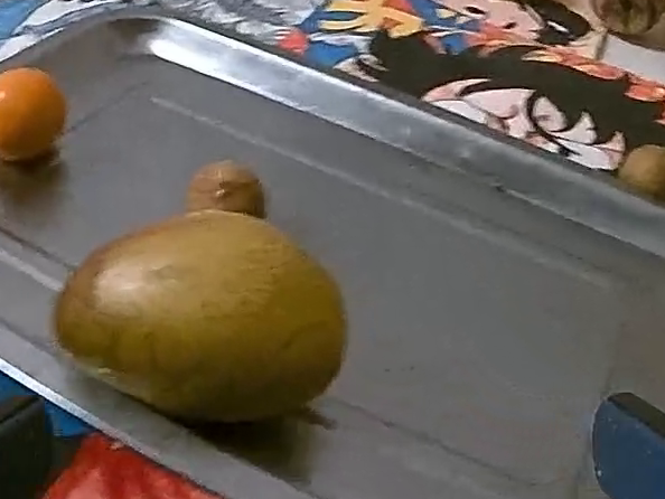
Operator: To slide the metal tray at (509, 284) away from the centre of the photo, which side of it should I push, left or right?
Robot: Left
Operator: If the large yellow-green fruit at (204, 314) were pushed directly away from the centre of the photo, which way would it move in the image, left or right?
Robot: Left
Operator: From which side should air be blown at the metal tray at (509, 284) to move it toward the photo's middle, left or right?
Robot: Right
